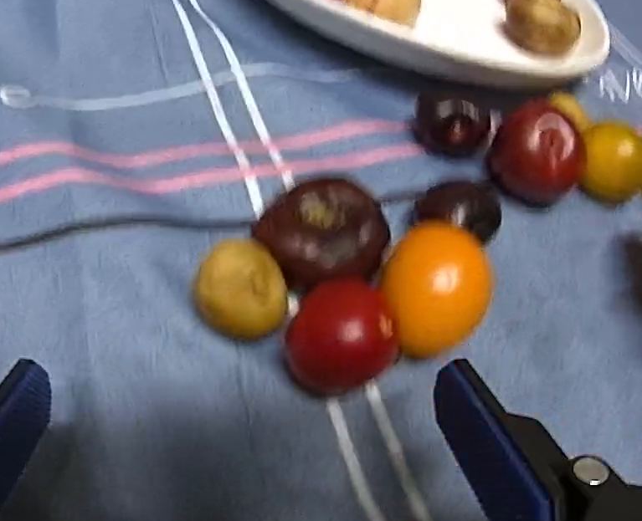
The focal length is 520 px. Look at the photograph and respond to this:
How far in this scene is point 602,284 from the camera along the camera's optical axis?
0.19 m

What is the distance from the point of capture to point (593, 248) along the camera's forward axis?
202mm

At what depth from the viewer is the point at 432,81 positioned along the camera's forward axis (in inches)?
9.37

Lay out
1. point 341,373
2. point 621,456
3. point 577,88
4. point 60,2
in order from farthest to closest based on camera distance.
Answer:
point 577,88 → point 60,2 → point 621,456 → point 341,373

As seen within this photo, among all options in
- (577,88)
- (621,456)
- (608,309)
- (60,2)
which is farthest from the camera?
(577,88)

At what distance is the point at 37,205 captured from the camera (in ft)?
0.50

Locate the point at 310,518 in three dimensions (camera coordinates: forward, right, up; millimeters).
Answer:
(126, -1, -69)

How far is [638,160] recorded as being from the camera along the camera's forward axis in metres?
0.20

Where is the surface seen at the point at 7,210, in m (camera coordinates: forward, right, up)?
(0.149, -0.104, 0.016)

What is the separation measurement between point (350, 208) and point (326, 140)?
1.90 inches

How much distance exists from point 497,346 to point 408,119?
0.343 feet

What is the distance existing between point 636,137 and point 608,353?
0.10 metres

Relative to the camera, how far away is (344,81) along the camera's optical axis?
0.730 ft

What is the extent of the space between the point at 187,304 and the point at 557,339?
131mm

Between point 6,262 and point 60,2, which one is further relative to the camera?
point 60,2

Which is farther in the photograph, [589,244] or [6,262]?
[589,244]

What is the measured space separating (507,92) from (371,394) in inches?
6.93

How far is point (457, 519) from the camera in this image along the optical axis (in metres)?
0.13

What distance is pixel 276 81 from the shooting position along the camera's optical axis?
0.21m

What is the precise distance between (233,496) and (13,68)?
0.639 ft

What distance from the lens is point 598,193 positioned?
0.700 ft

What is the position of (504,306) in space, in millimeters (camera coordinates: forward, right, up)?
(178, 67, -17)

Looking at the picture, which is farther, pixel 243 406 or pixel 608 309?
pixel 608 309
